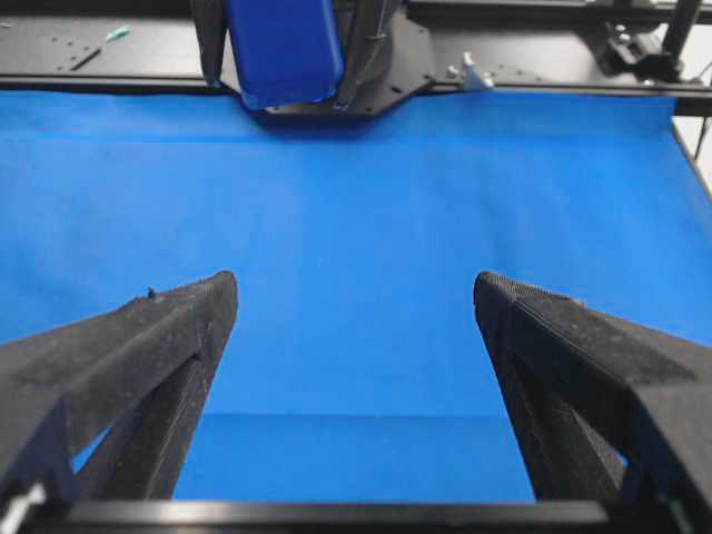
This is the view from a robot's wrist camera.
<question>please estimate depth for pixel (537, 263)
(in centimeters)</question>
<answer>51.2 centimeters.</answer>
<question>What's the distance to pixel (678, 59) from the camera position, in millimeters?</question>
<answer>699 millimeters.</answer>
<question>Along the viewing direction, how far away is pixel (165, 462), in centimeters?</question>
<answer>12.7 centimeters.</answer>
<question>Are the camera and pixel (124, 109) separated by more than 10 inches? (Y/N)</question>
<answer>Y.</answer>
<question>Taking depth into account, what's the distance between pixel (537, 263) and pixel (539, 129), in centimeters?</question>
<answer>15.8 centimeters.</answer>
